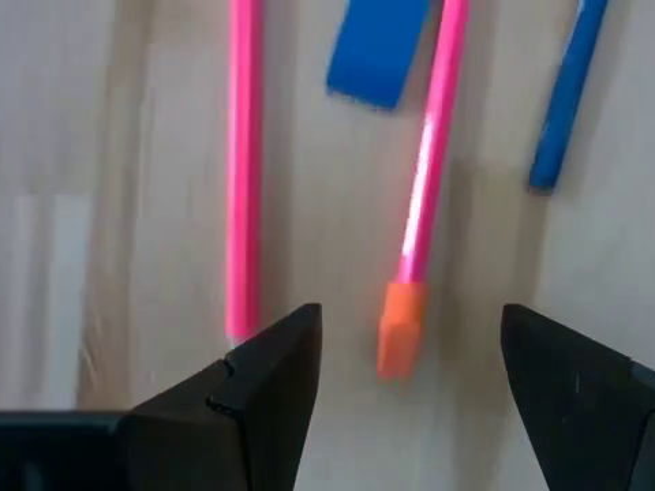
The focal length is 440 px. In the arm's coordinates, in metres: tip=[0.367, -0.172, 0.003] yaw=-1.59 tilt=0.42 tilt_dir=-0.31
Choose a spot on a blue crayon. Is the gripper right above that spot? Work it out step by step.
Blue crayon: pixel (568, 96)
Where the gripper would land: (412, 322)
Gap right in the image ~ 0.046 m
Gap up in the image ~ 0.065 m
Image right, in the arm's axes = (cos(yaw), sin(yaw)) = (cos(-1.59), sin(-1.59)) = (-0.019, -1.000)
Image up, in the arm's axes = (-sin(yaw), cos(yaw)) = (1.000, -0.019)
Move = gap right * image right + gap up * image up = 0.046 * (-0.019, -1.000) + 0.065 * (1.000, -0.019) = (0.064, -0.047) m
New position = tip + move = (0.367, -0.172) + (0.064, -0.047) = (0.431, -0.219) m
Length of the move = sqrt(0.064**2 + (-0.047)**2) = 0.079 m
Lined up (within 0.02 m)? 0.079 >= 0.02, so no
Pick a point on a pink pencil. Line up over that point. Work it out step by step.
Pink pencil: pixel (420, 205)
Where the gripper would land: (412, 322)
Gap right in the image ~ 0.002 m
Gap up in the image ~ 0.032 m
Image right, in the arm's axes = (cos(yaw), sin(yaw)) = (cos(-1.59), sin(-1.59)) = (-0.019, -1.000)
Image up, in the arm's axes = (-sin(yaw), cos(yaw)) = (1.000, -0.019)
Move = gap right * image right + gap up * image up = 0.002 * (-0.019, -1.000) + 0.032 * (1.000, -0.019) = (0.032, -0.003) m
New position = tip + move = (0.367, -0.172) + (0.032, -0.003) = (0.399, -0.175) m
Length of the move = sqrt(0.032**2 + (-0.003)**2) = 0.032 m
Lined up to begin with (within 0.02 m)? 0.032 >= 0.02, so no
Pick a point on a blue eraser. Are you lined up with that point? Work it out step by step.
Blue eraser: pixel (377, 53)
Where the gripper would land: (412, 322)
Gap right in the image ~ -0.009 m
Gap up in the image ~ 0.074 m
Image right, in the arm's axes = (cos(yaw), sin(yaw)) = (cos(-1.59), sin(-1.59)) = (-0.019, -1.000)
Image up, in the arm's axes = (-sin(yaw), cos(yaw)) = (1.000, -0.019)
Move = gap right * image right + gap up * image up = -0.009 * (-0.019, -1.000) + 0.074 * (1.000, -0.019) = (0.074, 0.008) m
New position = tip + move = (0.367, -0.172) + (0.074, 0.008) = (0.441, -0.164) m
Length of the move = sqrt(0.074**2 + 0.008**2) = 0.074 m
Lined up (within 0.02 m)? 0.074 >= 0.02, so no
